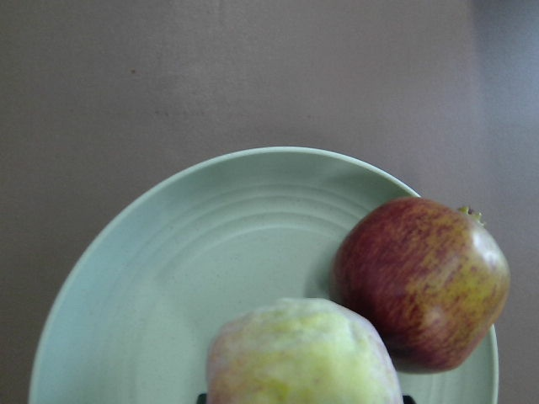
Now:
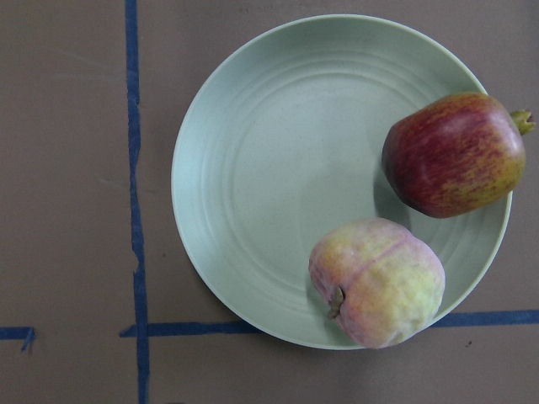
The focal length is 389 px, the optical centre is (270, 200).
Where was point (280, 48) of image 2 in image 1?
[220, 182]
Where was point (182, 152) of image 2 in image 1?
[53, 351]
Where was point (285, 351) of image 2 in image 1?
out of view
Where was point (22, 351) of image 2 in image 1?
out of view
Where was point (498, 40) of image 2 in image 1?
[466, 182]
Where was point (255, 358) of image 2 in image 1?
out of view
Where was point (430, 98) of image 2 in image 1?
hidden
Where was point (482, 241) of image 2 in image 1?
out of view
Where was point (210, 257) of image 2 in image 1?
out of view
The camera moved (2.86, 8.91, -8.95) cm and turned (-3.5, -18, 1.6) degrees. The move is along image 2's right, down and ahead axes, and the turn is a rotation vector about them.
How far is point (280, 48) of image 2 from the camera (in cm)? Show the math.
Match in image 1: (220, 182)
Lens distortion: small
Corrected for the turn = (220, 182) rotated by (3.5, 18, -1.6) degrees = (343, 157)
Shift in y = 157 - 48 = 109 px
Pixels from centre = 157 - 200 = -43 px
Depth = (focal length * move down - pixels from centre * move ahead) / shift = (389 * 8.91 - (-43) * (-8.95)) / 109 = (3465.99 - 384.85) / 109 = 3081.14 / 109 = 28.3 cm
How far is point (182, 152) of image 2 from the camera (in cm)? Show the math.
Match in image 1: (53, 351)
Lens distortion: small
Corrected for the turn = (53, 351) rotated by (3.5, 18, -1.6) degrees = (199, 313)
Shift in y = 313 - 152 = 161 px
Pixels from centre = 313 - 200 = 113 px
Depth = (focal length * move down - pixels from centre * move ahead) / shift = (389 * 8.91 - 113 * (-8.95)) / 161 = (3465.99 - (-1011.35)) / 161 = 4477.34 / 161 = 27.8 cm
